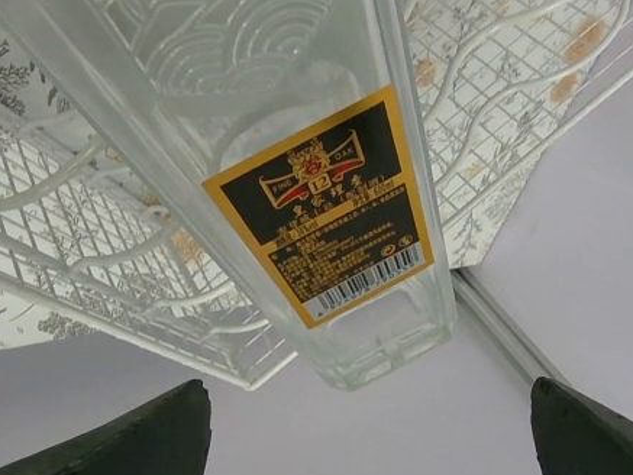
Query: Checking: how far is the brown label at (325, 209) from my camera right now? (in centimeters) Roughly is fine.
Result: about 15 centimeters
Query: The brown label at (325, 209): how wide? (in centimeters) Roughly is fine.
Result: about 5 centimeters
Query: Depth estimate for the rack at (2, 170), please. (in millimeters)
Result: about 298 millimeters
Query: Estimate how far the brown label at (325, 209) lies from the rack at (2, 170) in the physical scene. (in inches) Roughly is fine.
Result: about 9 inches
